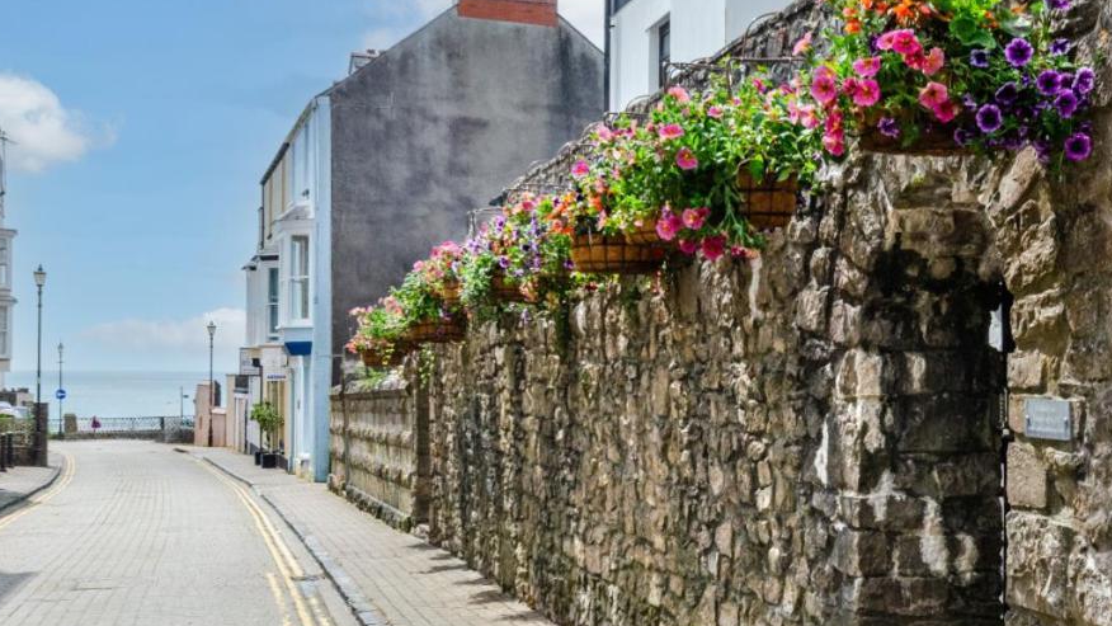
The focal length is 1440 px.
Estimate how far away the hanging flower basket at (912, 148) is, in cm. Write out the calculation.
Edge pixels: (858, 146), (962, 146)
Physical size ≈ 35.1 cm
Size in the image = 962 − 858 = 104 px
Depth = focal length × physical size ÷ size in the image = 1440 × 35.1 ÷ 104 = 486.0 cm
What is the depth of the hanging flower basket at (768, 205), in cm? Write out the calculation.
Edge pixels: (739, 196), (799, 196)
Physical size ≈ 28.3 cm
Size in the image = 799 − 739 = 60 px
Depth = focal length × physical size ÷ size in the image = 1440 × 28.3 ÷ 60 = 679.2 cm
